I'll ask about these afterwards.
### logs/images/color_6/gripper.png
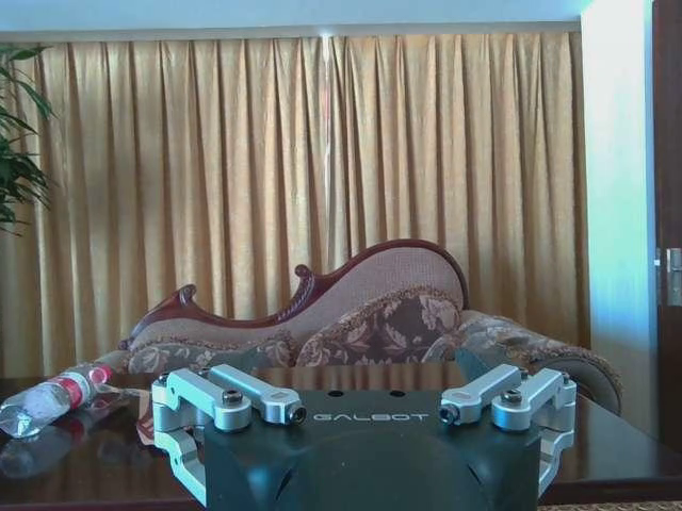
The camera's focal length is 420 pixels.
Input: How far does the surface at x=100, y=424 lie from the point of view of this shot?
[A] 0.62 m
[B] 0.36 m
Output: [A] 0.62 m
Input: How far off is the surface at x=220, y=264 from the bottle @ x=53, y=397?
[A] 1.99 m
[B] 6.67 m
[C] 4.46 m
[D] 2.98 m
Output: [A] 1.99 m
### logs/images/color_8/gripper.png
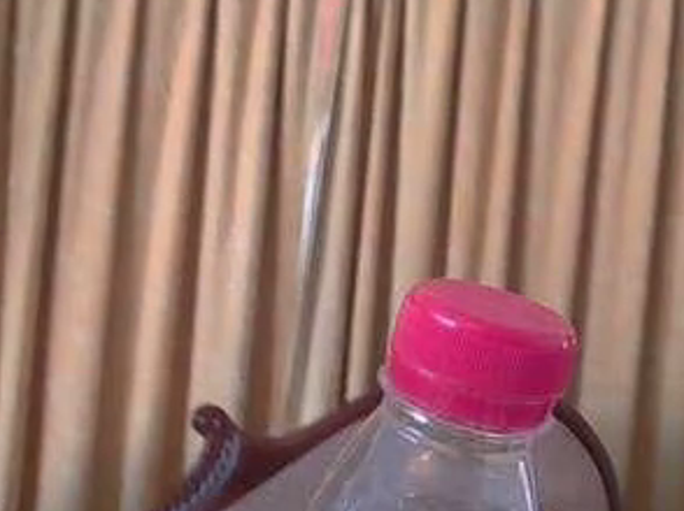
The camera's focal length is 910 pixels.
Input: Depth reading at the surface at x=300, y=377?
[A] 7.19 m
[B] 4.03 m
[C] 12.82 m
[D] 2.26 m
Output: [D] 2.26 m
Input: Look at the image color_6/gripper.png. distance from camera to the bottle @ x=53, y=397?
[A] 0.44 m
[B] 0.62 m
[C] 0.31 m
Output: [B] 0.62 m
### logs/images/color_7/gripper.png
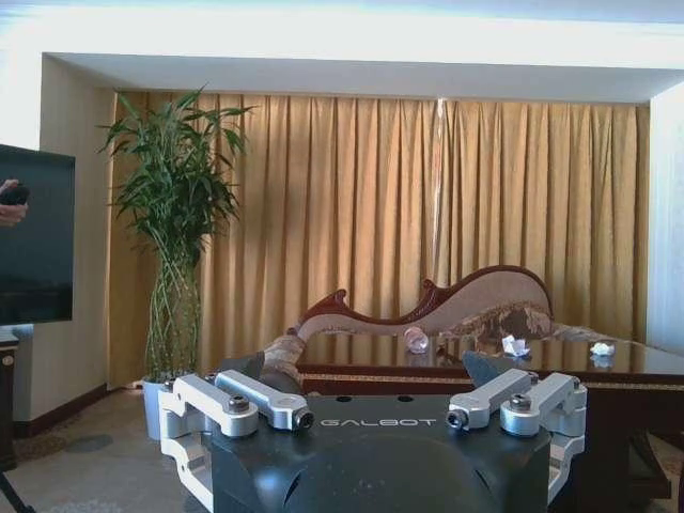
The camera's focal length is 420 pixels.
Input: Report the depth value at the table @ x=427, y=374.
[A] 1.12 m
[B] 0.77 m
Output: [A] 1.12 m
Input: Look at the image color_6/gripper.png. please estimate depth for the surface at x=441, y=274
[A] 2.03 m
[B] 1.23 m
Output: [A] 2.03 m
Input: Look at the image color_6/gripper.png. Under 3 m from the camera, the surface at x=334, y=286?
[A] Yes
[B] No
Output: [A] Yes
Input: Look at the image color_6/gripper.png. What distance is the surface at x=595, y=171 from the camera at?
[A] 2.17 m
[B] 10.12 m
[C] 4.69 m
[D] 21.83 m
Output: [A] 2.17 m
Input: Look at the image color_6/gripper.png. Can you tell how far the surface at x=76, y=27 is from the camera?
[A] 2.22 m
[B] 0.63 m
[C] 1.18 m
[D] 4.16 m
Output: [A] 2.22 m
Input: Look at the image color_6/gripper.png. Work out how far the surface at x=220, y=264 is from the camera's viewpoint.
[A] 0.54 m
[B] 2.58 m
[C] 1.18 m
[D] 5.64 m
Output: [B] 2.58 m
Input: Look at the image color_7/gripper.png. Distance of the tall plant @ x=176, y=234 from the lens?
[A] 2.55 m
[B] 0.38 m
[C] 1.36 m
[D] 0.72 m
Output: [A] 2.55 m
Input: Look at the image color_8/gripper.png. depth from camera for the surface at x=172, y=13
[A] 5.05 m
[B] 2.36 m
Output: [B] 2.36 m
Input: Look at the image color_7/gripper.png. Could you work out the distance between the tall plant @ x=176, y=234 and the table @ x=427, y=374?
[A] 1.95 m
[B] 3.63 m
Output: [A] 1.95 m
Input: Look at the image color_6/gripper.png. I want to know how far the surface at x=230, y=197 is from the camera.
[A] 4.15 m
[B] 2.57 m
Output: [B] 2.57 m
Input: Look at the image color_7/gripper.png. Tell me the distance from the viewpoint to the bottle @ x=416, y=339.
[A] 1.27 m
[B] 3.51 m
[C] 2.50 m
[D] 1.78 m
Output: [A] 1.27 m
